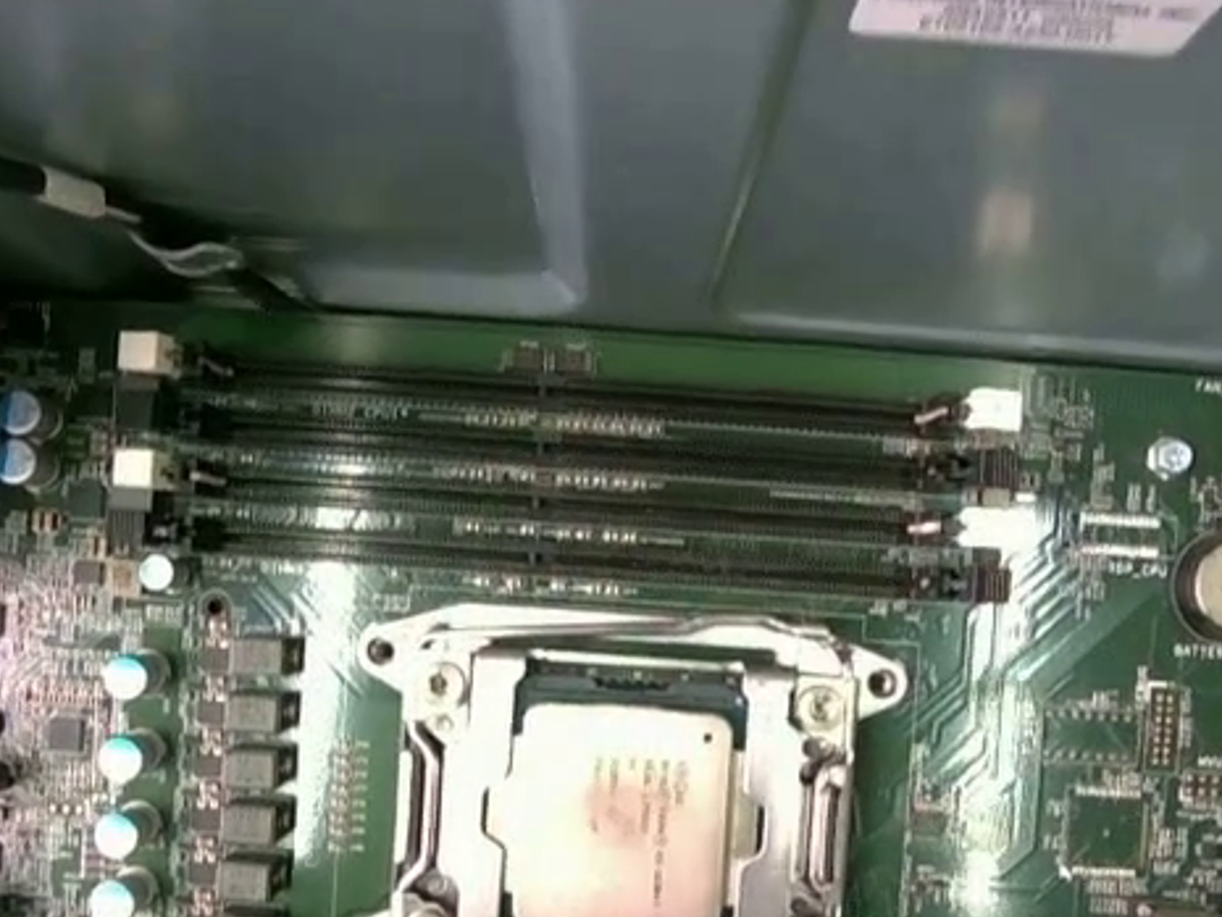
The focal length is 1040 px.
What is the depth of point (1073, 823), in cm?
19.8
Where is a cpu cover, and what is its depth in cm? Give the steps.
Position in the image: (821, 807)
Edges: (399, 792), (848, 822)
Apparent size = sqrt((848 - 399)^2 + (822 - 792)^2) = 450 px
Real size: about 8.3 cm
Depth = focal length * real size / apparent size = 1040 * 8.3 / 450 = 19.2 cm
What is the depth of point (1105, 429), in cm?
19.7
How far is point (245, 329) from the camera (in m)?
0.194
